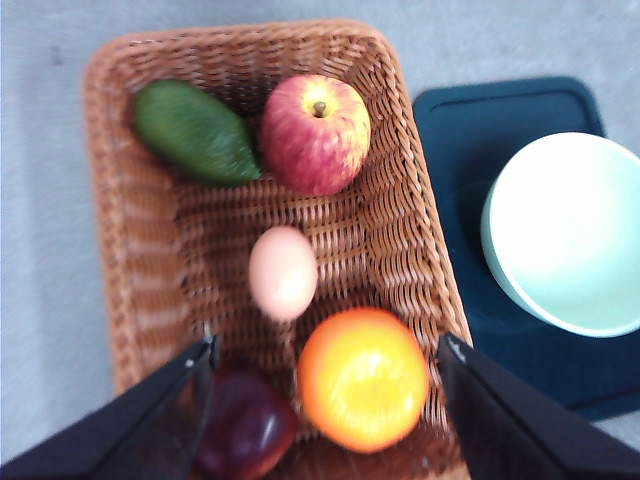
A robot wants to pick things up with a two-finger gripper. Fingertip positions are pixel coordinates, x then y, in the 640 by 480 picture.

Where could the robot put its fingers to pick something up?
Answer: [[232, 277], [328, 276]]

